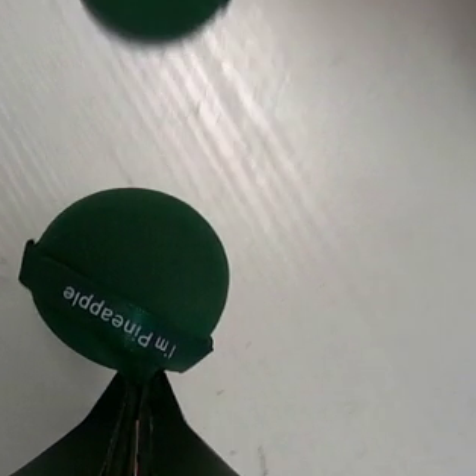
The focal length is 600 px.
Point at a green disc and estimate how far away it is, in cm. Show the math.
Position in the image: (125, 273)
Edges: (66, 209), (204, 355)
Size in the image = √((204 - 66)² + (355 - 209)²) = 201 px
Real size ≈ 4.5 cm
Depth = focal length · real size / size in the image = 600 · 4.5 / 201 = 13.4 cm
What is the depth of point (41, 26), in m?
0.19
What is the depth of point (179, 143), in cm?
19.9
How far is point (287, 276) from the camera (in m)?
0.21
